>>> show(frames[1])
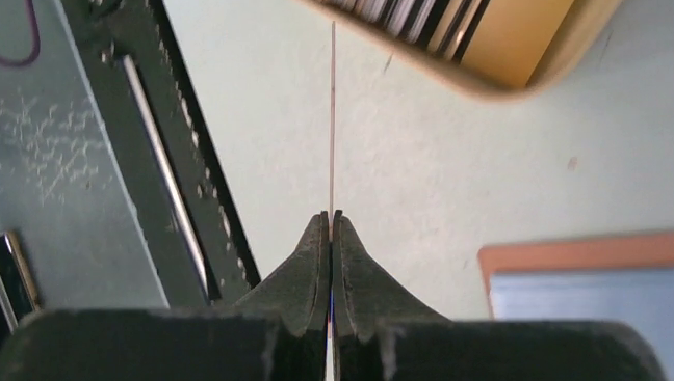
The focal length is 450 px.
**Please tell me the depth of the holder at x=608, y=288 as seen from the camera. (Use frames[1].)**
Roughly 22.4 cm from the viewpoint.

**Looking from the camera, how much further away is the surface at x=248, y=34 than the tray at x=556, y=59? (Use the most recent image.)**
That's about 11.4 cm.

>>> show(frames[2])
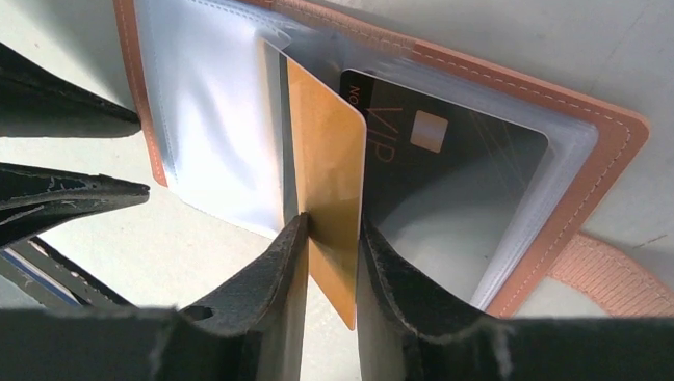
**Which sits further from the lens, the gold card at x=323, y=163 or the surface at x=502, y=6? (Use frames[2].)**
The farther one is the gold card at x=323, y=163.

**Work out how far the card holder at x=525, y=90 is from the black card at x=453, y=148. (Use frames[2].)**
That's roughly 2.2 cm.

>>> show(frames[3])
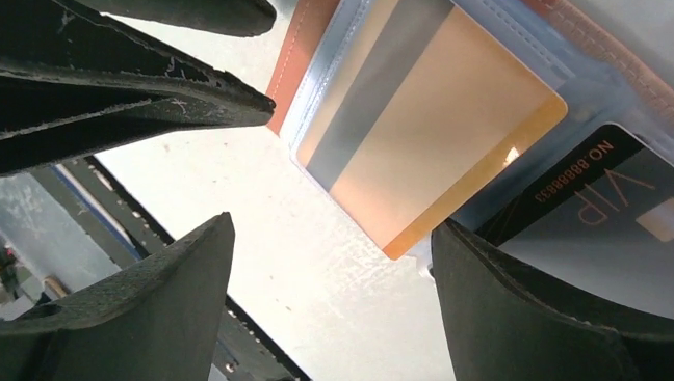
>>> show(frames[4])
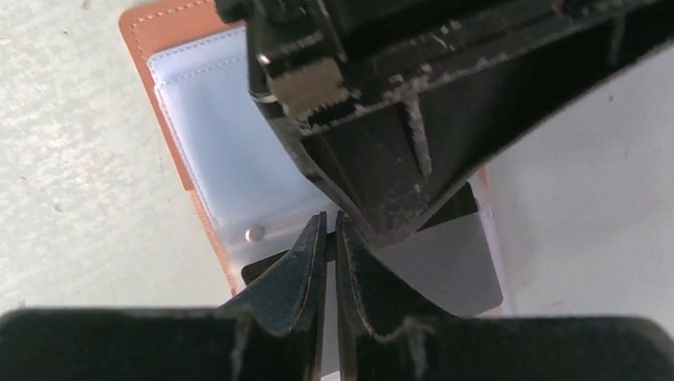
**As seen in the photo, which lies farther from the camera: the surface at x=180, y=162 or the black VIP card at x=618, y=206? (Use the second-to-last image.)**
The surface at x=180, y=162.

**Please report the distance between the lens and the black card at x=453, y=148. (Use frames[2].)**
Looks like 11.7 cm.

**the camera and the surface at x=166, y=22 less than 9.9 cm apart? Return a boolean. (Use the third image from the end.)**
false

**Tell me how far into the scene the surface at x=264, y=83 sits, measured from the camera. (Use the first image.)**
32.2 cm or so.

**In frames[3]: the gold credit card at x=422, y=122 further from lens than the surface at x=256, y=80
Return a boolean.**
false

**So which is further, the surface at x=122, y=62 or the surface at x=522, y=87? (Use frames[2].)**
The surface at x=122, y=62 is deeper.

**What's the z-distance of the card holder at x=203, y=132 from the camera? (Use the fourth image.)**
Maybe 13.9 cm.

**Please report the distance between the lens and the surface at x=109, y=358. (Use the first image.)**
Depth: 3.1 cm.

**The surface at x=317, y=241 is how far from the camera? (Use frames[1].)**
Maybe 11.7 cm.

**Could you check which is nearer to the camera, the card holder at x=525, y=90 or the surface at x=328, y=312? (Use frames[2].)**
That's the card holder at x=525, y=90.

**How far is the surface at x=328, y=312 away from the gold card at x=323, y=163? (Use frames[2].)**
About 11.4 cm.

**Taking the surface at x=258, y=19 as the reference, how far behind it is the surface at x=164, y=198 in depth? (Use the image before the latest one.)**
Estimated 15.2 cm.

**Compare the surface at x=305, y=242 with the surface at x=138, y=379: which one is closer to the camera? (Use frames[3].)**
I'd say the surface at x=138, y=379.

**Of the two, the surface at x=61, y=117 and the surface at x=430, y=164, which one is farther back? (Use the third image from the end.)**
The surface at x=61, y=117 is more distant.

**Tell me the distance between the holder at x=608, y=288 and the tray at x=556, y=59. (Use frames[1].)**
Approximately 11.6 cm.

